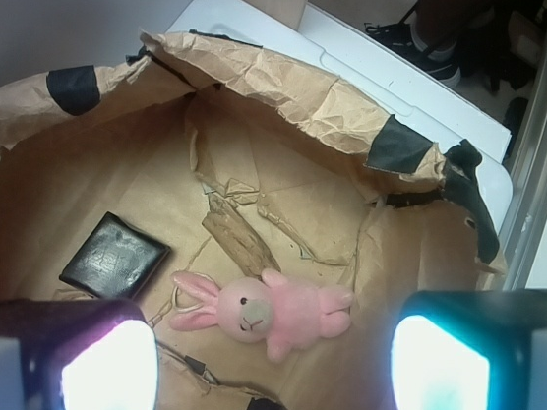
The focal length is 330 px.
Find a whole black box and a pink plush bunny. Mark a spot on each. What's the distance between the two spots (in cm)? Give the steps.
Whole black box: pixel (117, 254), depth: about 18.7 cm
Pink plush bunny: pixel (267, 311), depth: about 18.4 cm
Offset in the image plane: about 9.3 cm
Depth offset = 18.7 - 18.4 = 0.3 cm
Distance = sqrt(offset in the image plane^2 + depth offset^2) = sqrt(9.3^2 + 0.3^2) = 9.3 cm
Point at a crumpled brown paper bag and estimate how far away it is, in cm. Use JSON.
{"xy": [291, 99], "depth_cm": 12.9}
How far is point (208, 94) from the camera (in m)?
0.219
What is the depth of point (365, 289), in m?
0.211
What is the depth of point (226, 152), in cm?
22.6
